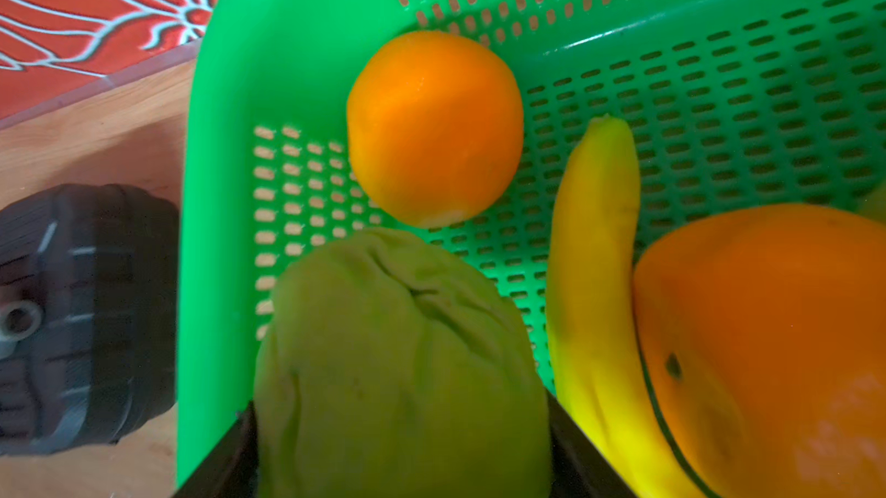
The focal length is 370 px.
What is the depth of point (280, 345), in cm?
7.3
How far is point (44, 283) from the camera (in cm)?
20.4
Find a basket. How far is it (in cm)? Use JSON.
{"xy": [728, 11], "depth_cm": 14.6}
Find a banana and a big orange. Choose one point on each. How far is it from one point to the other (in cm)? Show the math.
Banana: at (592, 343), depth: about 12.0 cm
Big orange: at (435, 119), depth: about 13.2 cm
Gap across the image: about 8.7 cm
Depth gap = 13.2 - 12.0 = 1.2 cm
Total distance = sqrt(gap across the image^2 + depth gap^2) = sqrt(8.7^2 + 1.2^2) = 8.8 cm
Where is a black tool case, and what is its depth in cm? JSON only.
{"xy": [80, 244], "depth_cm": 20.1}
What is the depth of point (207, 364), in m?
0.106
